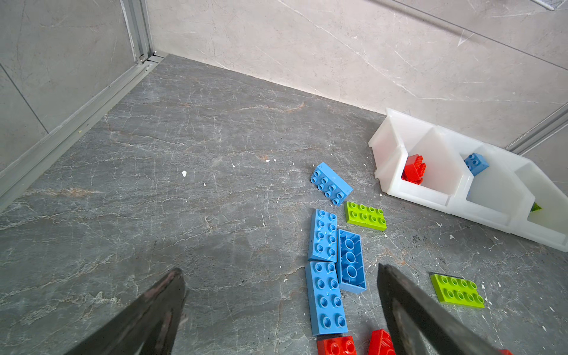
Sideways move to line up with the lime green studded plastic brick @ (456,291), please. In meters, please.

right 0.238 m

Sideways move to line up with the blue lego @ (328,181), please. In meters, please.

right 0.075 m

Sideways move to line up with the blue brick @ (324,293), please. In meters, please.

right 0.047 m

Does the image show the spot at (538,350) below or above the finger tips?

below

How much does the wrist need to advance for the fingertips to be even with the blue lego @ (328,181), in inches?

about 8.3 in

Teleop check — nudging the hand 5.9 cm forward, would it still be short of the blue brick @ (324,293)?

yes

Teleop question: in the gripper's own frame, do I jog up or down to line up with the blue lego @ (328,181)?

down

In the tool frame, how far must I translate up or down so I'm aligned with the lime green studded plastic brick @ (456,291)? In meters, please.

down 0.172 m

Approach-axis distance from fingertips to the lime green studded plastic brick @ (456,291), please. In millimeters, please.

about 107 mm

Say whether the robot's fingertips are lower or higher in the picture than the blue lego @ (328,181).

lower

